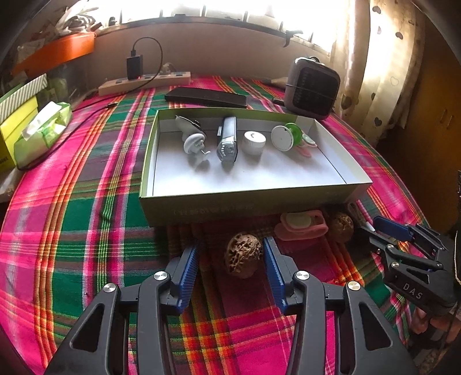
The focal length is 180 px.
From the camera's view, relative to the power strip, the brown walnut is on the right.
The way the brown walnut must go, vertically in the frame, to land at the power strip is up.
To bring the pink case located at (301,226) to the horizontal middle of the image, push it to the left.
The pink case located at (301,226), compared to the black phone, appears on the right side in the image.
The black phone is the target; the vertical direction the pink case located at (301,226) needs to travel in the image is up.
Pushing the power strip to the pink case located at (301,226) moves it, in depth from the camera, closer
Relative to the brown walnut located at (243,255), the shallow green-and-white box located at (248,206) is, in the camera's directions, 5 millimetres right, 28 millimetres up and 29 millimetres forward.
